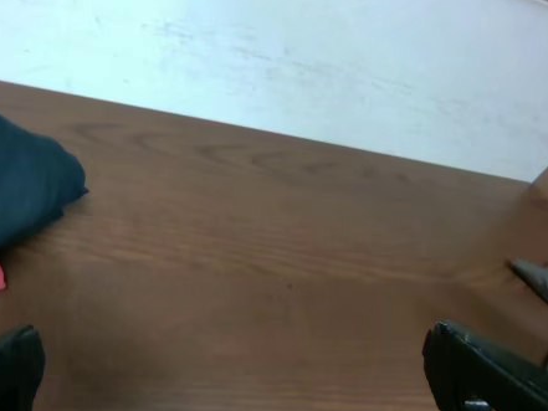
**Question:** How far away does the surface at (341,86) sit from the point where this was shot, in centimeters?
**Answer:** 76.4

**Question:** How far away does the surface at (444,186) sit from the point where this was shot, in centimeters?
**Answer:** 89.9

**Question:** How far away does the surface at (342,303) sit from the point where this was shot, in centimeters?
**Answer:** 53.1

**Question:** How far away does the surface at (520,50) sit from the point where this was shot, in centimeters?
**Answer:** 80.6

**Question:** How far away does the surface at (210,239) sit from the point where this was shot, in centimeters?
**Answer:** 52.6

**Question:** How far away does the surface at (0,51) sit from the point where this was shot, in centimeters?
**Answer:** 57.2

